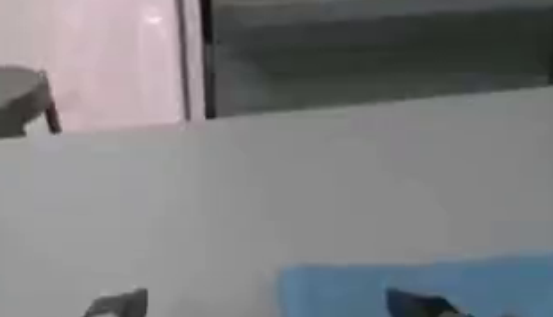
Pixel (480, 20) — depth?
Answer:
139 centimeters.
Tell me how far into the scene pixel (263, 45) sits, measured from the camera.
Answer:
Looks like 131 centimeters.
In this picture, how far from the camera is pixel (261, 280)?
Answer:
27 centimeters or so.
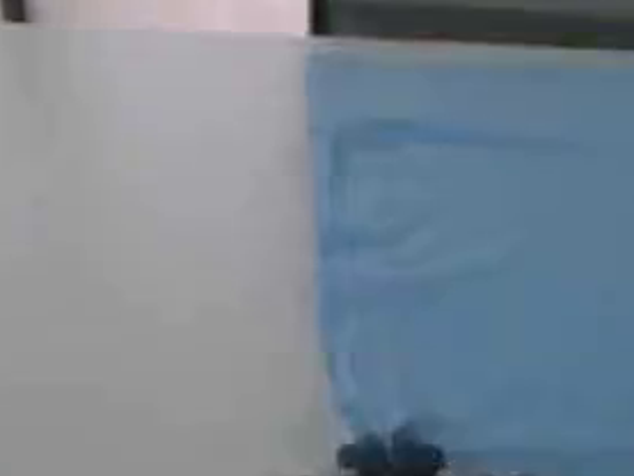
Pixel (619, 56) — depth?
Answer:
64 centimeters.
Tell me how far into the scene pixel (177, 218) sits, measured from the camera.
Answer:
Looks like 38 centimeters.
In this picture, how far from the camera is pixel (223, 76)?
Answer:
56 centimeters or so.
